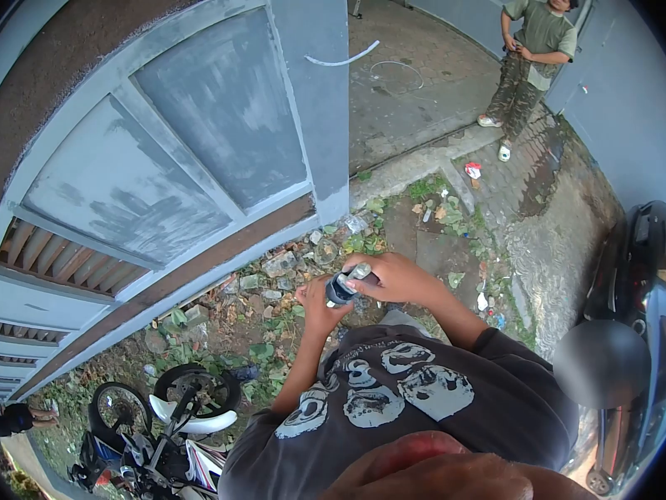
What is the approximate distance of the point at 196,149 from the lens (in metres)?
0.611

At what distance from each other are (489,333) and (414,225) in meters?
1.355

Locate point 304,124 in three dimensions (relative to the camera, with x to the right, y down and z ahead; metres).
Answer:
(-0.085, -0.388, 0.718)

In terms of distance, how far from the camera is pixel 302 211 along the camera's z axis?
1.312 m

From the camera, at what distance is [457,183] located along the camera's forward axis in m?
1.651

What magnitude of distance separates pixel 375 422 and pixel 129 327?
1860 millimetres

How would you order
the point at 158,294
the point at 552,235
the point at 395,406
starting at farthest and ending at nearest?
1. the point at 552,235
2. the point at 158,294
3. the point at 395,406

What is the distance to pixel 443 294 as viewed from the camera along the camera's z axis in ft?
1.287

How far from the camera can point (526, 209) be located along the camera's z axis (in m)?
1.637

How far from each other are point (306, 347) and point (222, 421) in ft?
3.103

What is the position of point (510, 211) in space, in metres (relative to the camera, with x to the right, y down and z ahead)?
(1.394, -0.293, 1.638)

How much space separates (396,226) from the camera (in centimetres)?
162.8

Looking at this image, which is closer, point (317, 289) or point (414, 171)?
point (317, 289)

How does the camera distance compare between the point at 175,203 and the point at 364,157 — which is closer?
the point at 175,203

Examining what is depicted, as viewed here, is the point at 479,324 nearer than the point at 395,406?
No

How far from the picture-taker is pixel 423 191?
5.496 ft

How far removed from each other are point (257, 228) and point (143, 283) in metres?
0.670

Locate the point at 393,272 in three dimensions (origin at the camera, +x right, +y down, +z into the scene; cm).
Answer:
(9.5, 3.6, 39.5)

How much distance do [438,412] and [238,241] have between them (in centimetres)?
120.4

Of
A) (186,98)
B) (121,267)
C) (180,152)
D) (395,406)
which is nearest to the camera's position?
(395,406)

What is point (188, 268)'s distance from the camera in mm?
1212

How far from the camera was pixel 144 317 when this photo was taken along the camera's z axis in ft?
4.399

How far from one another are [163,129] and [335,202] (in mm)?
953
